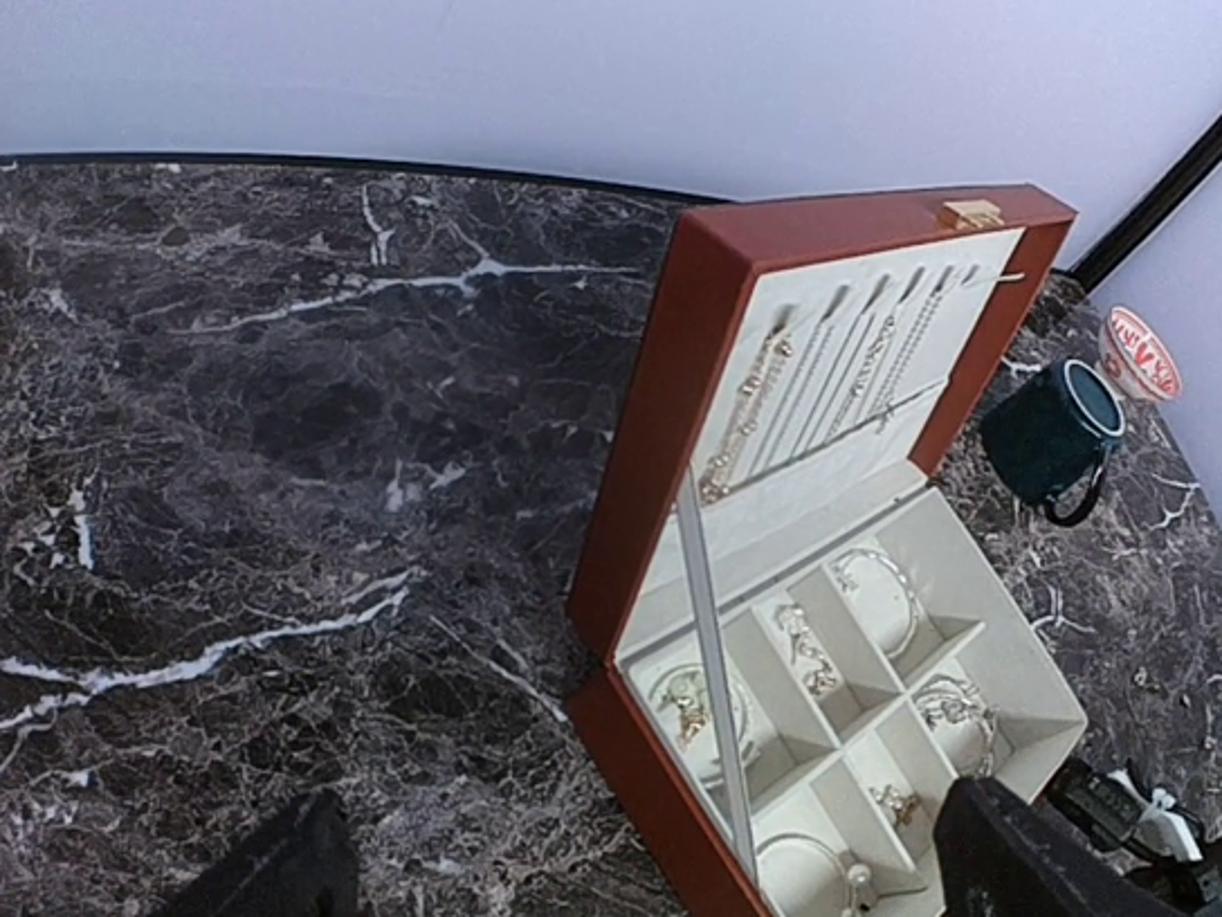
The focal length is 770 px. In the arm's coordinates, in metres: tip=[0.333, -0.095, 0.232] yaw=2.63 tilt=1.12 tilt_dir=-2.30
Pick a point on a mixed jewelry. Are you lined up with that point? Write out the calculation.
Mixed jewelry: pixel (949, 700)
Spot straight below the gripper: (419, 893)
Error right in the picture ≈ 0.279 m
Error up in the picture ≈ 0.104 m
Picture right, in the arm's axes = (cos(yaw), sin(yaw)) = (cos(2.63), sin(2.63)) = (-0.872, 0.490)
Picture up, in the arm's axes = (-sin(yaw), cos(yaw)) = (-0.490, -0.872)
Move = error right × picture right + error up × picture up = 0.279 × (-0.872, 0.490) + 0.104 × (-0.490, -0.872) = (-0.294, 0.046) m
Target = tip + move = (0.333, -0.095) + (-0.294, 0.046) = (0.039, -0.049) m
Length of the move = √((-0.294)² + 0.046²) = 0.298 m
Lined up (within 0.02 m)? 0.298 ≥ 0.02, so no
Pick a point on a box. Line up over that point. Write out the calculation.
Box: pixel (818, 655)
Spot straight below the gripper: (419, 893)
Error right in the picture ≈ 0.189 m
Error up in the picture ≈ 0.125 m
Picture right, in the arm's axes = (cos(yaw), sin(yaw)) = (cos(2.63), sin(2.63)) = (-0.872, 0.490)
Picture up, in the arm's axes = (-sin(yaw), cos(yaw)) = (-0.490, -0.872)
Move = error right × picture right + error up × picture up = 0.189 × (-0.872, 0.490) + 0.125 × (-0.490, -0.872) = (-0.226, -0.016) m
Target = tip + move = (0.333, -0.095) + (-0.226, -0.016) = (0.107, -0.111) m
Length of the move = √((-0.226)² + (-0.016)²) = 0.227 m
Lined up to begin with (within 0.02 m)? 0.227 ≥ 0.02, so no
